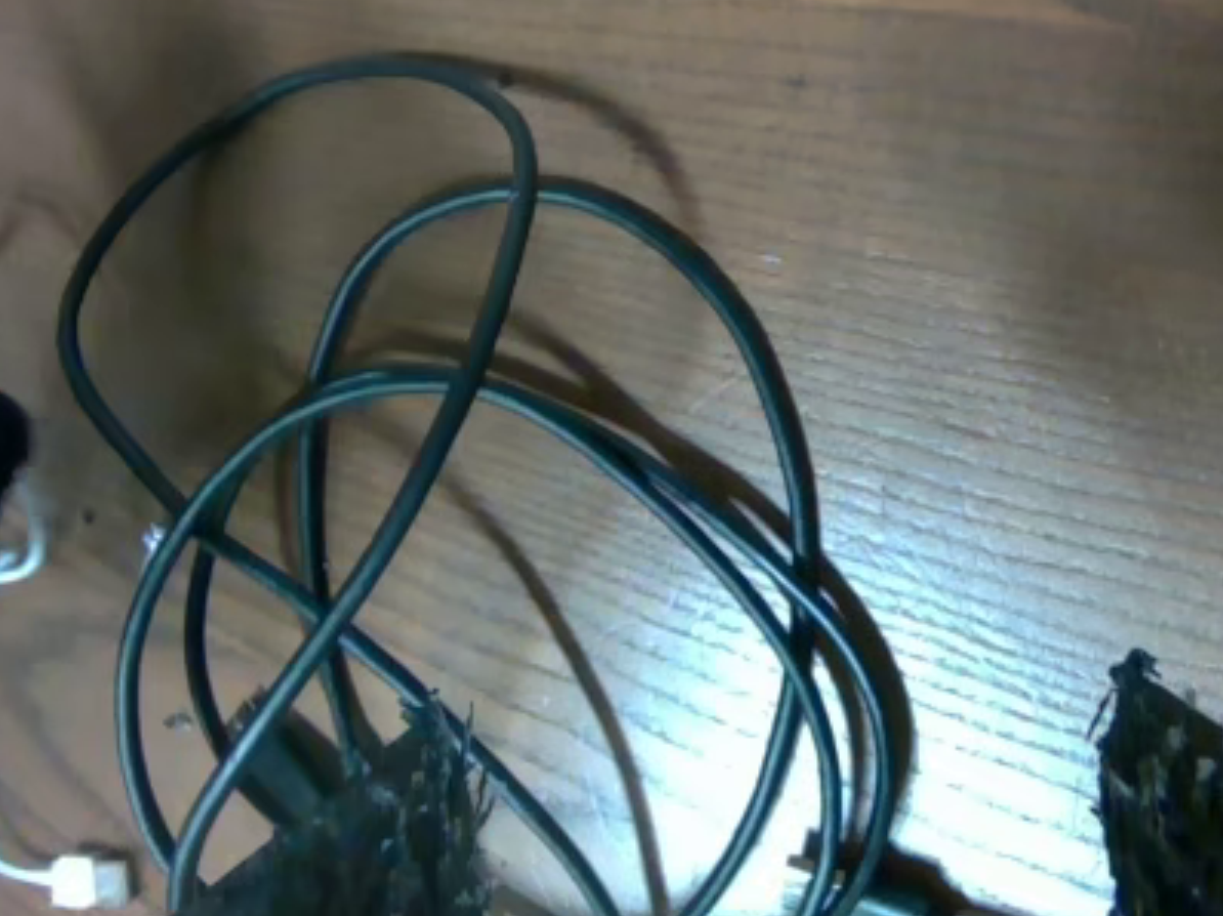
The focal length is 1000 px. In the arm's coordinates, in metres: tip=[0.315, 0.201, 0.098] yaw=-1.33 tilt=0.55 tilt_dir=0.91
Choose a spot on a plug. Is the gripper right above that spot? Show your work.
Plug: pixel (84, 877)
Where the gripper would land: (951, 602)
Error right in the image ≈ -0.253 m
Error up in the image ≈ -0.102 m
Image right, in the arm's axes = (cos(yaw), sin(yaw)) = (cos(-1.33), sin(-1.33)) = (0.238, -0.971)
Image up, in the arm's axes = (-sin(yaw), cos(yaw)) = (0.971, 0.238)
Move = error right × image right + error up × image up = -0.253 × (0.238, -0.971) + (-0.102) × (0.971, 0.238) = (-0.159, 0.221) m
New position = tip + move = (0.315, 0.201) + (-0.159, 0.221) = (0.156, 0.422) m
Length of the move = √((-0.159)² + 0.221²) = 0.272 m
Lined up (within 0.02 m)? 0.272 ≥ 0.02, so no
